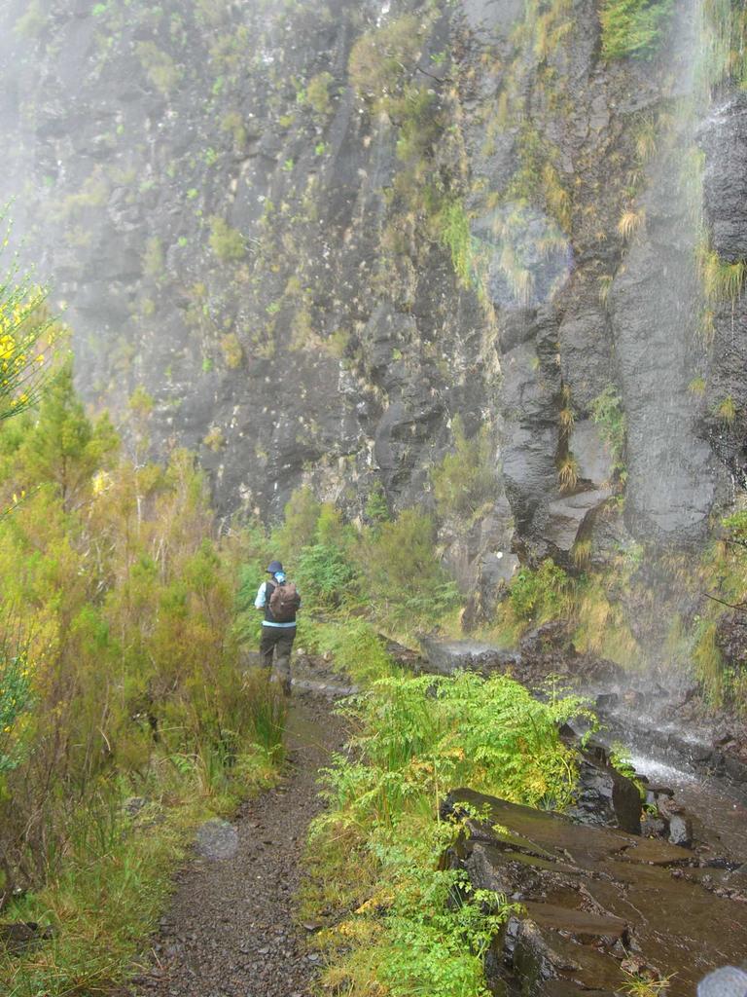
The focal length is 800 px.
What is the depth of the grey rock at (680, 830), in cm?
559.0
